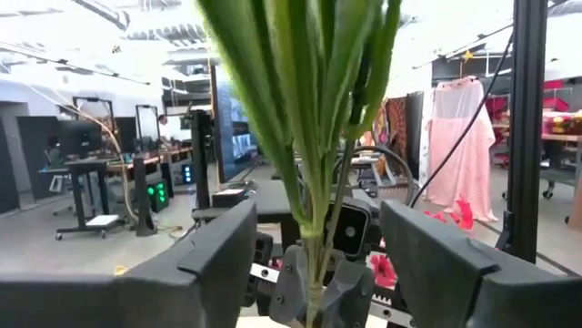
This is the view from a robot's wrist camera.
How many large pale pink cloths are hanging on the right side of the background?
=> One
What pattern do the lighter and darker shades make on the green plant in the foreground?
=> They form streaks running lengthwise along the plant.
move needed by the fingertips to reach the leafy stem @ (313,182), gripper frame
Answer in inches. Reply in plain English.
=> The leafy stem @ (313,182) is 0.1 in to the left, 0.5 in up and 0.1 in forward.
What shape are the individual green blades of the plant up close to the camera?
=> Long and narrow
